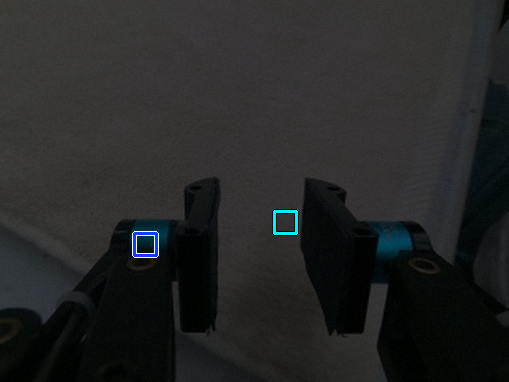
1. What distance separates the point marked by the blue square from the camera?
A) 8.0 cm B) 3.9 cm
A) 8.0 cm
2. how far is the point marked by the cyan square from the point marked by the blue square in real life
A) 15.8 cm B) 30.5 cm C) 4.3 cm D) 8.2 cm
D) 8.2 cm
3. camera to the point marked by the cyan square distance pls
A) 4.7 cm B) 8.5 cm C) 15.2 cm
C) 15.2 cm
